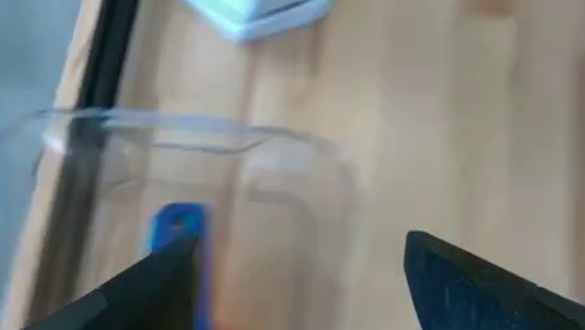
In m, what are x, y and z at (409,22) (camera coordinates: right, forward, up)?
(0.082, 0.316, 0.101)

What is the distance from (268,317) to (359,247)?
74 millimetres

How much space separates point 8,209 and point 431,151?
0.943ft

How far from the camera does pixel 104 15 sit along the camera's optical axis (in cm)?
31.1

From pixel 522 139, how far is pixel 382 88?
9.9 cm

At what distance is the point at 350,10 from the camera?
12.48 inches

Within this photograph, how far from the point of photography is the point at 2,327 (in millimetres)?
265

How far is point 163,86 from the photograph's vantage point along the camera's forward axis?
30.3 cm

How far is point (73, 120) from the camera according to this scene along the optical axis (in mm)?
296

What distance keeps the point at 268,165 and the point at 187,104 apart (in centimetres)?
7.1

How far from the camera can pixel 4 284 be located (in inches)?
10.68

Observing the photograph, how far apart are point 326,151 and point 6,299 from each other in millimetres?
231

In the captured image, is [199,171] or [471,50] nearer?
[199,171]

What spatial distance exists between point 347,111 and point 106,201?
0.571ft

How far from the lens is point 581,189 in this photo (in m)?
0.29

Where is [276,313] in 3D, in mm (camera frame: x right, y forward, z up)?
(-10, 273, -94)

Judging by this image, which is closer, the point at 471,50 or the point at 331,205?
the point at 331,205

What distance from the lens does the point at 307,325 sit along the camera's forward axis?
0.27m

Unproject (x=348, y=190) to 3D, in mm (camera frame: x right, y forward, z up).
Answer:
(37, 291, -17)

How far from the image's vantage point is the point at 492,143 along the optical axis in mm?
299

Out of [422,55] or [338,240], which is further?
[422,55]
